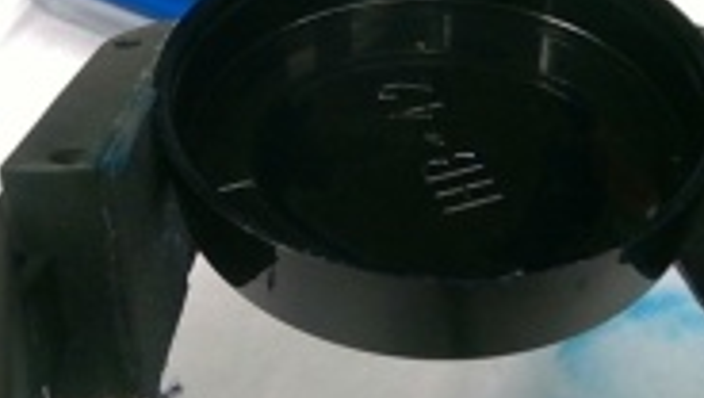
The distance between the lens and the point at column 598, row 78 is 9.8 cm.
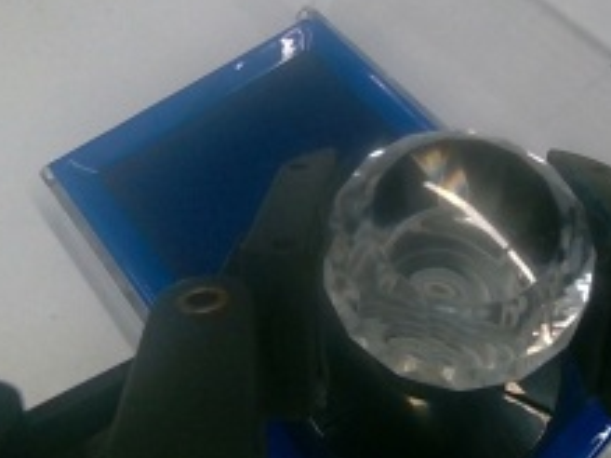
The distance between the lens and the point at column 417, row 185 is 9.0 cm.
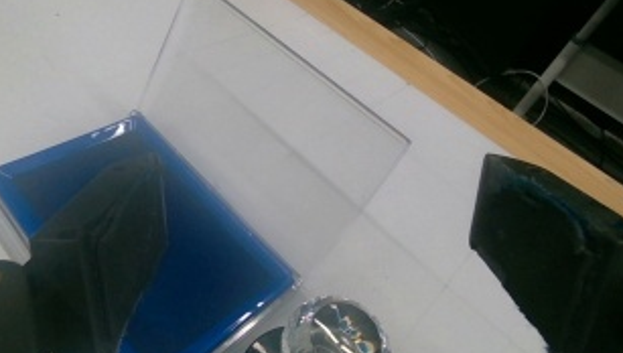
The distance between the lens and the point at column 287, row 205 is 23.4 cm.
